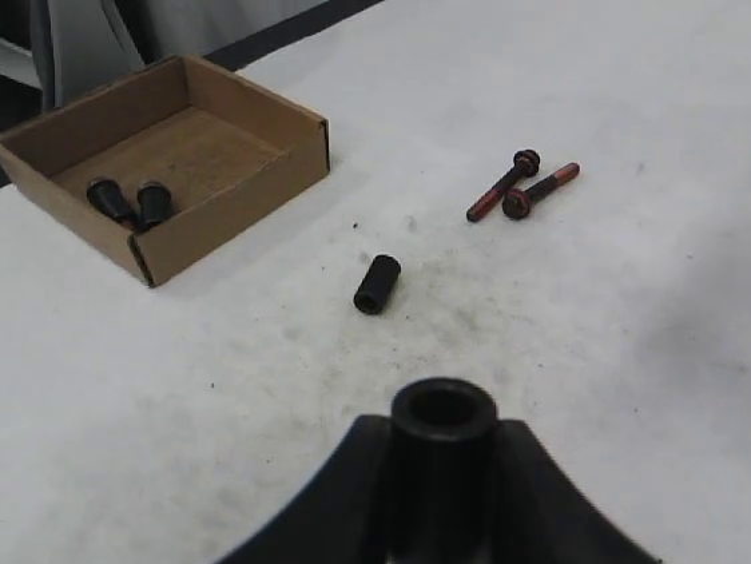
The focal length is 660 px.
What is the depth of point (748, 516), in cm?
28.4
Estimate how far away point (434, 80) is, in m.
0.565
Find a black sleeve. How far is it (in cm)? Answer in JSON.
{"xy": [438, 500], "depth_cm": 10.4}
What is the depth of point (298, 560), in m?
0.072
